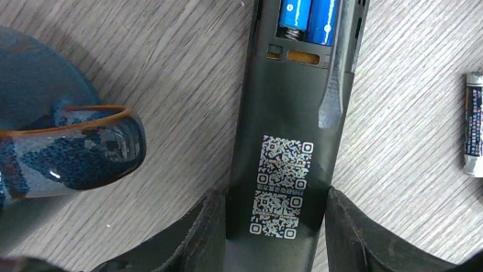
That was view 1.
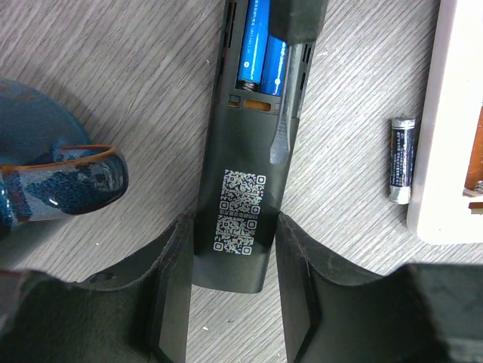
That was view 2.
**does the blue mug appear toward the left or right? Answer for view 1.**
left

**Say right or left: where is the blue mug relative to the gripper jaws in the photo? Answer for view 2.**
left

